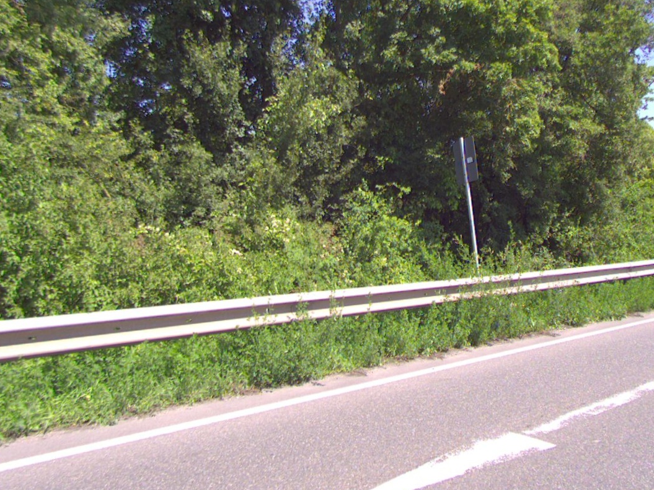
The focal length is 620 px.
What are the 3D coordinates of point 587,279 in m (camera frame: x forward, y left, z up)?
(10.47, -4.43, -0.55)

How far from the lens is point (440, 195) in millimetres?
13319

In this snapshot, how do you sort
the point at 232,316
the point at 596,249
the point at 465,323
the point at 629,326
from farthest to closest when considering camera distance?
the point at 596,249 > the point at 629,326 > the point at 465,323 > the point at 232,316

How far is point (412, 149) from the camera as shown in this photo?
13.0 meters

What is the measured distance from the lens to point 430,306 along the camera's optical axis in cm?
779

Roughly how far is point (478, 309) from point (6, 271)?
5631mm

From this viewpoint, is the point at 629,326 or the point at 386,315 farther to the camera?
the point at 629,326

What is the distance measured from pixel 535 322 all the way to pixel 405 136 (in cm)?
557

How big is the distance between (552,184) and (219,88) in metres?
8.91

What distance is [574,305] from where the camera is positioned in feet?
31.6

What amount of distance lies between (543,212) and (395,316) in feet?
30.6

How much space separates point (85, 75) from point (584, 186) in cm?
1264

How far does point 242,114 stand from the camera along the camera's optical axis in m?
11.9

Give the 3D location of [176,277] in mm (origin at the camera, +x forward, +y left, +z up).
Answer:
(8064, 1968, -403)

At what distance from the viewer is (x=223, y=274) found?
8.64 m

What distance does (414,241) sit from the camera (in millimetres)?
11956

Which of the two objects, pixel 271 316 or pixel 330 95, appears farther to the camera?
pixel 330 95

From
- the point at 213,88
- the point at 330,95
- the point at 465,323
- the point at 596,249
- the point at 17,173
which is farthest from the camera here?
the point at 596,249

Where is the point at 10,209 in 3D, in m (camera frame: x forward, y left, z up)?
(6.67, 3.42, 0.37)

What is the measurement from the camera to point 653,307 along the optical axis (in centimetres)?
1144

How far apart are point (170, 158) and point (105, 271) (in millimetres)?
2882

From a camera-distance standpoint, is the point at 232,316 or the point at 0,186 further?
the point at 0,186

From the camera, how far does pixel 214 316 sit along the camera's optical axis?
5810mm
